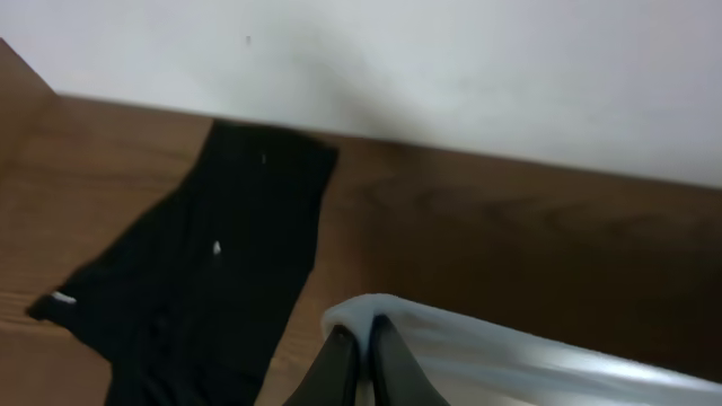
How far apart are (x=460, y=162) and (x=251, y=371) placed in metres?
0.42

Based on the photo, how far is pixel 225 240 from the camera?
0.50 m

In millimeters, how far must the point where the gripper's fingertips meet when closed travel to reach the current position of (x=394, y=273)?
419

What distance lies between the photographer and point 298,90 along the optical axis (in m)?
0.52

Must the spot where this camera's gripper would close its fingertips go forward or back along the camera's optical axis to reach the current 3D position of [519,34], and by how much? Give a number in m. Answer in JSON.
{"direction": "forward", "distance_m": 0.304}

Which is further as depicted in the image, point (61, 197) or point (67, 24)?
point (61, 197)

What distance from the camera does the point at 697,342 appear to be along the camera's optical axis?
0.50 metres

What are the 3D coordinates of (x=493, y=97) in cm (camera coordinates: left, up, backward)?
(-17.4, 14.1, -48.8)

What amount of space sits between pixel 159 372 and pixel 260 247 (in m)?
0.18

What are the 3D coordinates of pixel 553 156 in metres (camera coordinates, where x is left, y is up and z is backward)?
(-0.305, 0.076, -0.586)

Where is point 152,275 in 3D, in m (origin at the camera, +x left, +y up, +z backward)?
(0.273, -0.094, -0.472)

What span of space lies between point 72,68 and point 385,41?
0.47 meters

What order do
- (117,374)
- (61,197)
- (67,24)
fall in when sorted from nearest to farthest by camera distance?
(117,374), (67,24), (61,197)

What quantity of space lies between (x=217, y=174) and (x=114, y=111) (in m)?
0.22

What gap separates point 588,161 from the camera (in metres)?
0.59

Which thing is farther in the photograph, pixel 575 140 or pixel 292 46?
pixel 575 140

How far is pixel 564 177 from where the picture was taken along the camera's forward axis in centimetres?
59.4

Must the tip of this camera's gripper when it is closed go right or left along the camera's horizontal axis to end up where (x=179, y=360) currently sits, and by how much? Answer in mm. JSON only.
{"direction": "left", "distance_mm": 216}

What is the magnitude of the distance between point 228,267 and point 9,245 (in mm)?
297

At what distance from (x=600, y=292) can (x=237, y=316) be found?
0.50m

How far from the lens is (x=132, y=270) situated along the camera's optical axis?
475mm

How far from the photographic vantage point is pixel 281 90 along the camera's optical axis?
0.53 metres

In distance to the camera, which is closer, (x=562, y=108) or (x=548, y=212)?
(x=562, y=108)

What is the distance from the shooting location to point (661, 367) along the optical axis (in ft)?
1.57

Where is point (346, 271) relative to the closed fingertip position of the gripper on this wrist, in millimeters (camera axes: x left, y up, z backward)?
(22, -59, -409)

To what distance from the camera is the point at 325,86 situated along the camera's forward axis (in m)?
0.51

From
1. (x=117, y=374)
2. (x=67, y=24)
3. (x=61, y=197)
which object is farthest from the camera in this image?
(x=61, y=197)
